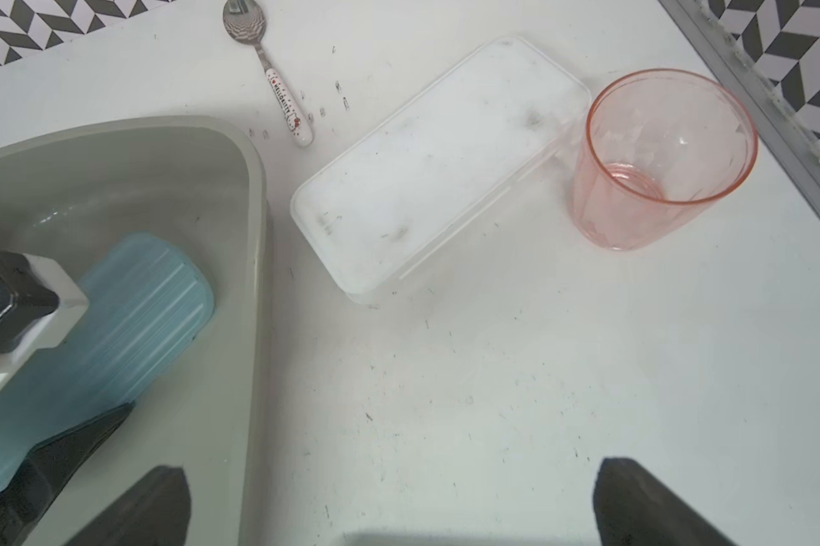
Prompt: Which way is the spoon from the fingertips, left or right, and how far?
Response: 80 mm left.

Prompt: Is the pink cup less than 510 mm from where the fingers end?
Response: Yes.

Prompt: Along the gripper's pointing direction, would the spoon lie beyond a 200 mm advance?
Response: Yes.

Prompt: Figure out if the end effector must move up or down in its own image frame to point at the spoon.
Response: Up.

